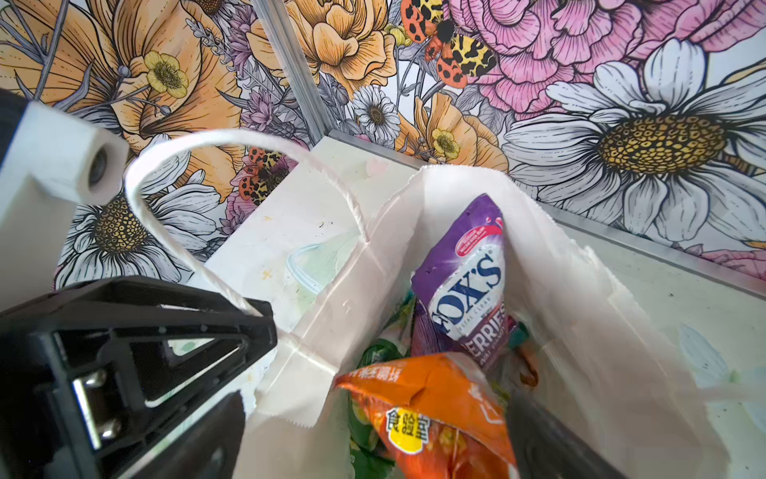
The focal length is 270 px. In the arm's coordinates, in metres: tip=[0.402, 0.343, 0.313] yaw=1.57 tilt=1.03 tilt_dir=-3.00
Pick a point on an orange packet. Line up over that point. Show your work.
Orange packet: at (435, 385)
Spot straight below the gripper: (402, 415)
Error right in the image: about 0.021 m
Error up in the image: about 0.014 m
Image right, in the arm's axes = (cos(yaw), sin(yaw)) = (cos(1.57), sin(1.57)) = (0.001, 1.000)
Image up, in the arm's axes = (-sin(yaw), cos(yaw)) = (-1.000, 0.001)
Move = error right * image right + error up * image up = 0.021 * (0.001, 1.000) + 0.014 * (-1.000, 0.001) = (-0.014, 0.021) m
New position = tip + move = (0.402, 0.343) + (-0.014, 0.021) = (0.388, 0.364) m
Length of the move = sqrt((-0.014)^2 + 0.021^2) = 0.025 m
Lined up to begin with (within 0.02 m)? 0.025 >= 0.02, so no
